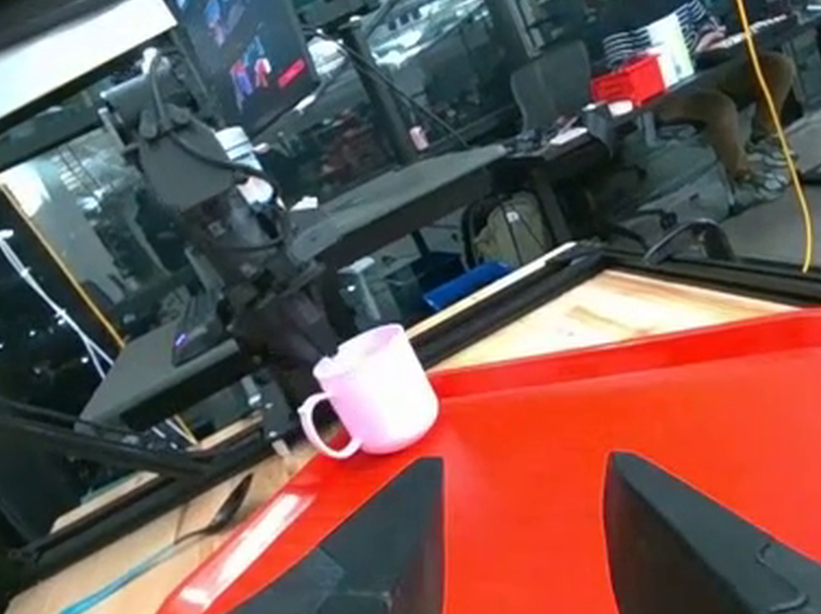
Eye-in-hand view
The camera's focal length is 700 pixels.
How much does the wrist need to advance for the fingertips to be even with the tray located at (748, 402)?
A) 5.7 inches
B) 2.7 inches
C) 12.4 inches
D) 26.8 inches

C

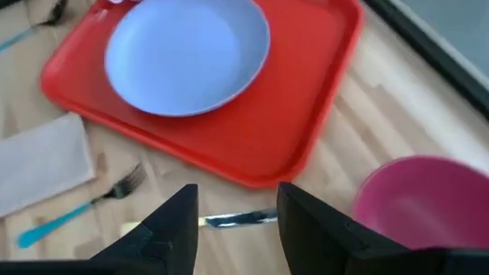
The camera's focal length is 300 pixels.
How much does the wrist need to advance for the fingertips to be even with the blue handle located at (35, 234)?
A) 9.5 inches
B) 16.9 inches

A

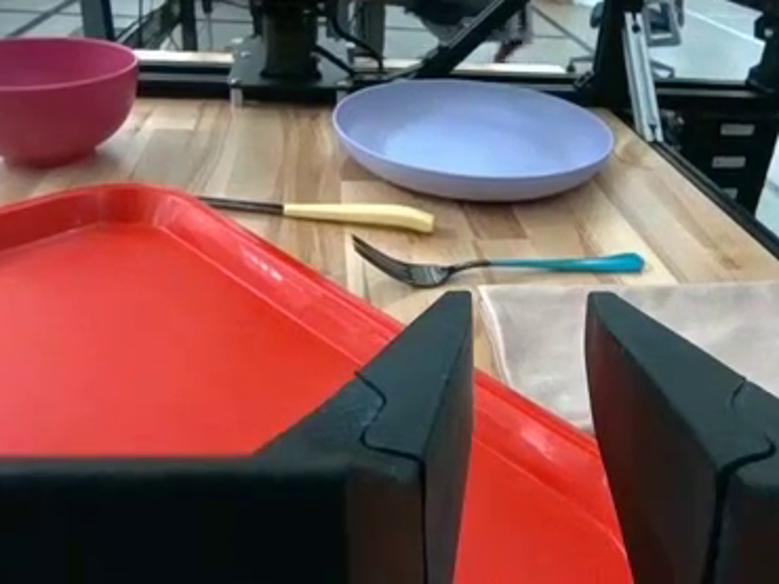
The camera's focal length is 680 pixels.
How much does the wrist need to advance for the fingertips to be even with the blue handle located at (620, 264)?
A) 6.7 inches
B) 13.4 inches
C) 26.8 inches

B

